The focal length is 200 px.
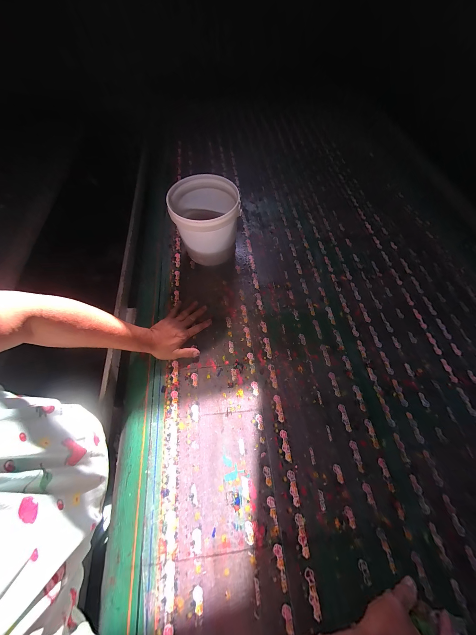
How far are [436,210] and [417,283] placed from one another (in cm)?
51.1

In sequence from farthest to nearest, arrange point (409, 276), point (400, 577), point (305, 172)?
point (305, 172) → point (409, 276) → point (400, 577)

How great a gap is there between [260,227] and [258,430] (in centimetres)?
68.1

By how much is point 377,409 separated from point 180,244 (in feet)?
2.576

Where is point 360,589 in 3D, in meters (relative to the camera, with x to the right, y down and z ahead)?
(0.220, 0.487, 0.361)

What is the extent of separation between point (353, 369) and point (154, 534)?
0.567 metres

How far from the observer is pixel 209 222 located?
525 mm

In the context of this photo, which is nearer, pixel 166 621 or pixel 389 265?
pixel 166 621

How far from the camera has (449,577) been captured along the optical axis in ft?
1.200

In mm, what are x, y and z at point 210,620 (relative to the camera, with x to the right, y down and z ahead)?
(-47, 527, 350)

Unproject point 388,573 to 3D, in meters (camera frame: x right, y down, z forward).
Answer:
(0.275, 0.468, 0.368)

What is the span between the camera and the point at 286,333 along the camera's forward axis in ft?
1.893

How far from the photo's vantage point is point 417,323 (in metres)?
0.592

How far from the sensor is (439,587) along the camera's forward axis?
1.176 feet

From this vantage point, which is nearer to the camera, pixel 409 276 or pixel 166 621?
pixel 166 621

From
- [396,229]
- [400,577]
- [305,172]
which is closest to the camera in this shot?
[400,577]

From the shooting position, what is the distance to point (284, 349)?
1.830ft

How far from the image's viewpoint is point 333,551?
15.09 inches

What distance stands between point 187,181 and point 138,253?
291mm

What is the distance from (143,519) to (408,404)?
0.641m

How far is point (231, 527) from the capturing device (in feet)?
1.302

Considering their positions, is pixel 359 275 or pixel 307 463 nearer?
pixel 307 463

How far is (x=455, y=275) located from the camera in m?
0.669
